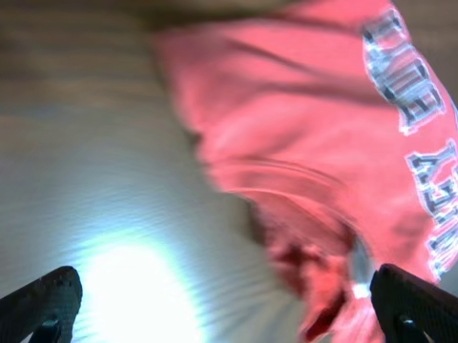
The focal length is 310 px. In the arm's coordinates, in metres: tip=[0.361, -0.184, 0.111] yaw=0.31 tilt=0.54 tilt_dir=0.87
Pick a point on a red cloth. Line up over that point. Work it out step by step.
Red cloth: at (313, 100)
Where the gripper would land: (141, 194)
Gap right in the image ≈ 0.093 m
Gap up in the image ≈ 0.061 m
Image right, in the arm's axes = (cos(yaw), sin(yaw)) = (cos(0.31), sin(0.31)) = (0.952, 0.305)
Image up, in the arm's axes = (-sin(yaw), cos(yaw)) = (-0.305, 0.952)
Move = gap right * image right + gap up * image up = 0.093 * (0.952, 0.305) + 0.061 * (-0.305, 0.952) = (0.070, 0.086) m
Target = tip + move = (0.361, -0.184) + (0.070, 0.086) = (0.431, -0.098) m
Distance to move = sqrt(0.070^2 + 0.086^2) = 0.111 m
Already lined up (within 0.02 m)? 0.111 >= 0.02, so no
